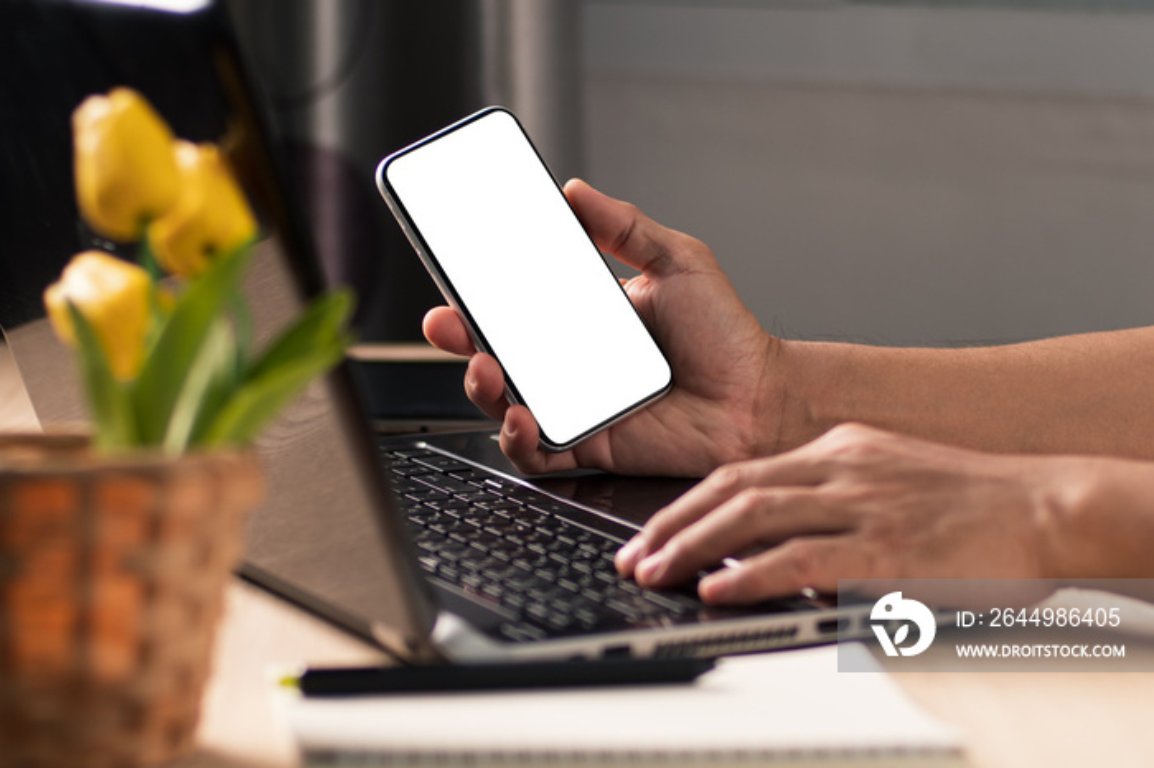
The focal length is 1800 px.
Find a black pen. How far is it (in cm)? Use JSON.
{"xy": [498, 676], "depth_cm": 60.3}
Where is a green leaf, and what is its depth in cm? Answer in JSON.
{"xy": [183, 343], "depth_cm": 53.6}
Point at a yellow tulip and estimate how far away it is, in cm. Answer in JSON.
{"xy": [122, 163], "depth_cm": 53.6}
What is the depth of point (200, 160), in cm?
55.0
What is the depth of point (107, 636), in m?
0.529
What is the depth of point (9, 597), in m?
0.522
